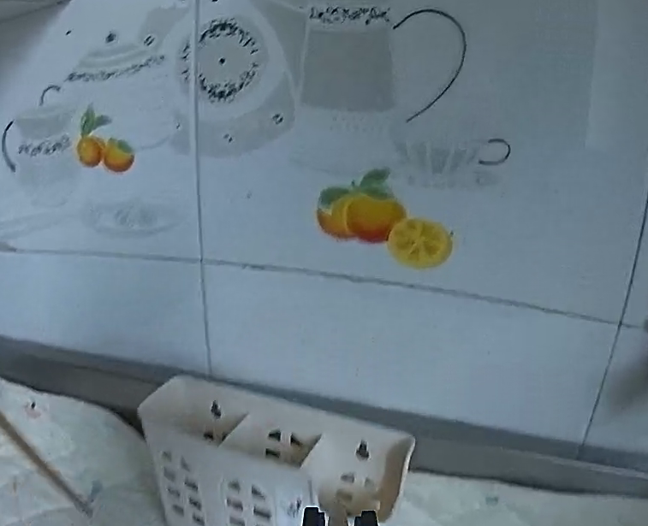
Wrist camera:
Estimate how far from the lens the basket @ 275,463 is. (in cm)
30.6cm
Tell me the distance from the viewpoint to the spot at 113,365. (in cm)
48.5cm
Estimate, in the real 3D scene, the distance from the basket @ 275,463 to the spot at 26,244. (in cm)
36.4cm
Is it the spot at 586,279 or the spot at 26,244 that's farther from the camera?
the spot at 26,244
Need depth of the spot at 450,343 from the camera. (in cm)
38.7cm
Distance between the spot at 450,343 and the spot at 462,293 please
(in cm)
4.1cm
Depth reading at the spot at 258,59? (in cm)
36.6cm
